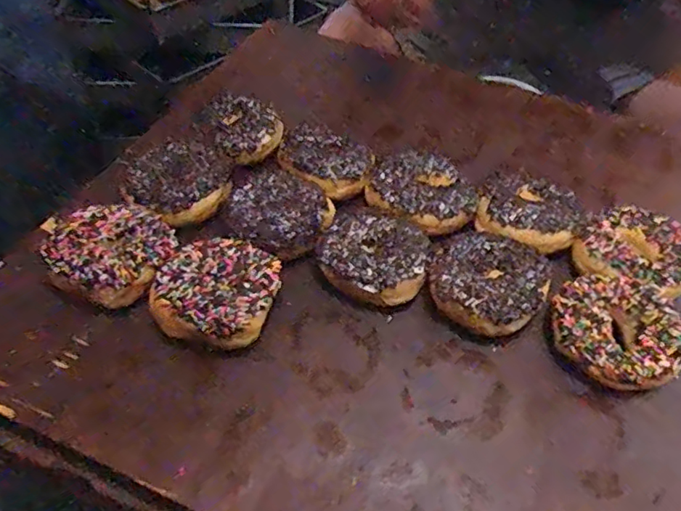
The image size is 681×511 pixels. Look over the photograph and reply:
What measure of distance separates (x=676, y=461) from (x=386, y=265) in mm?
242

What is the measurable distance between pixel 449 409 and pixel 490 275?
11.1cm

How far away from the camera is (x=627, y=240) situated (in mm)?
476

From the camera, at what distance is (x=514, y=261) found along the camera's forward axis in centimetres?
44.8

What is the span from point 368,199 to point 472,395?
0.197 m

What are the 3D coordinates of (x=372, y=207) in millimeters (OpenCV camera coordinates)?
(28, -42, 493)

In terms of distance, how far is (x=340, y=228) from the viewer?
1.554ft

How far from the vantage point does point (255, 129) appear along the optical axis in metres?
0.554

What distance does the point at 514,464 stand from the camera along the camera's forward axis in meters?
0.378

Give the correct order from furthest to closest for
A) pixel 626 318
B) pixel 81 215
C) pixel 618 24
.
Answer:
pixel 618 24
pixel 81 215
pixel 626 318

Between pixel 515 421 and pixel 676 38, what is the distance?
70.8 cm

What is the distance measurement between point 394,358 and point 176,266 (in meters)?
0.185

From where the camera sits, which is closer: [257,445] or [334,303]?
[257,445]

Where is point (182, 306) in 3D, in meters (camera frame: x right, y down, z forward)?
(-0.116, 0.038, 0.409)

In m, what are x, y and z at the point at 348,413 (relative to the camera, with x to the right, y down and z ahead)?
(0.006, 0.113, 0.398)

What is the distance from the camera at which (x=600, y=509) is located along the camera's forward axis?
358mm

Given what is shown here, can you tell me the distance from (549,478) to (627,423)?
0.247 ft

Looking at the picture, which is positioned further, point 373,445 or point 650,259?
point 650,259

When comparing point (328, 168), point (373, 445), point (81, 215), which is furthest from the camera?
point (328, 168)

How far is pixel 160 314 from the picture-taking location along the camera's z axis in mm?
411

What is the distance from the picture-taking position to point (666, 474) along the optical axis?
14.68 inches

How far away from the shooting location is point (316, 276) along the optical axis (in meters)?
0.451

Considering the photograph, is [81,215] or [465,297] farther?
[81,215]
